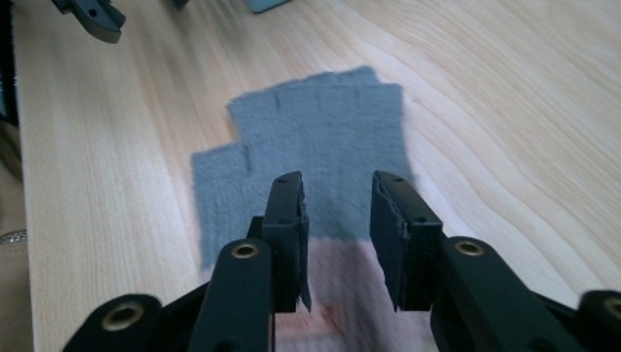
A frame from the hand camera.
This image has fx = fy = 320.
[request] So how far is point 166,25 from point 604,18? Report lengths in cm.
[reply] The distance is about 30.6 cm.
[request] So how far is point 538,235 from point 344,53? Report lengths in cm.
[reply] The distance is about 15.4 cm.
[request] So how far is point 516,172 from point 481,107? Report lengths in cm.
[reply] The distance is about 4.4 cm.
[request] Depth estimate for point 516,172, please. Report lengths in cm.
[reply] 16.8 cm from the camera.
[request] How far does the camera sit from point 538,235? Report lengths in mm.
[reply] 153 mm.
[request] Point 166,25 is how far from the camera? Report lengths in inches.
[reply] 9.5 in or so.
